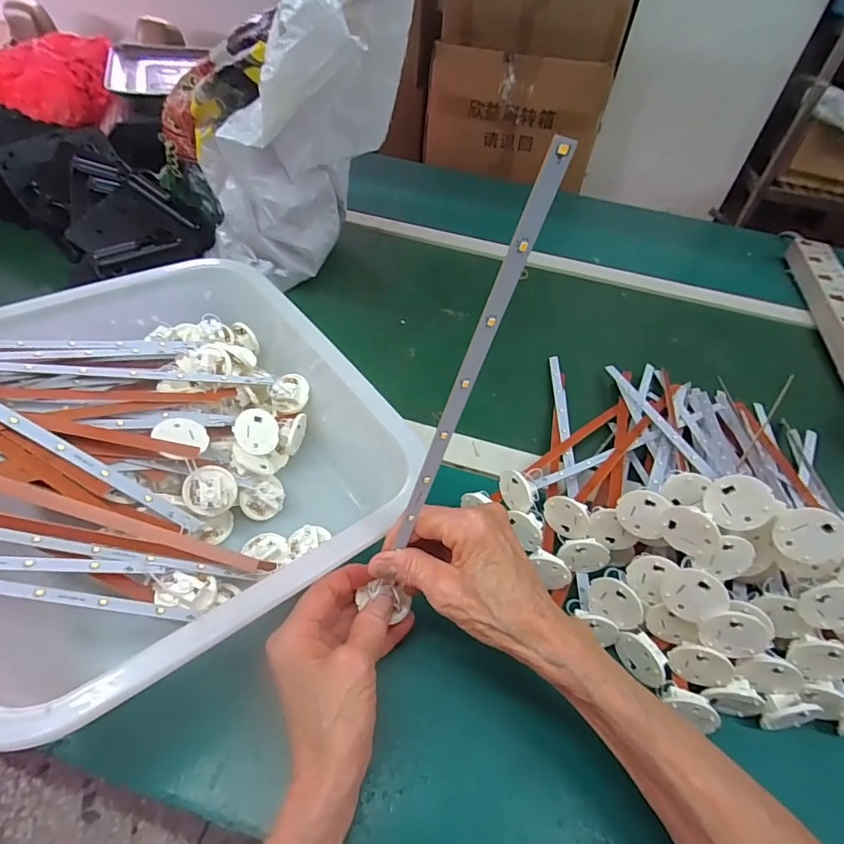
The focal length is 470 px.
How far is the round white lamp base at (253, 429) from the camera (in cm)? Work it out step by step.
Edge pixels: (255, 408), (255, 456)
Actual size ≈ 4.1 cm
Size in pixels = 456 − 408 = 48 px
Depth = focal length × actual size ÷ size in pixels = 470 × 4.1 ÷ 48 = 40.1 cm
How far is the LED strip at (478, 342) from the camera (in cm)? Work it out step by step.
Edge pixels: (567, 136), (392, 545)
Actual size ≈ 20.1 cm
Size in pixels = √((567 − 392)² + (545 − 136)²) = 445 px
Depth = focal length × actual size ÷ size in pixels = 470 × 20.1 ÷ 445 = 21.2 cm
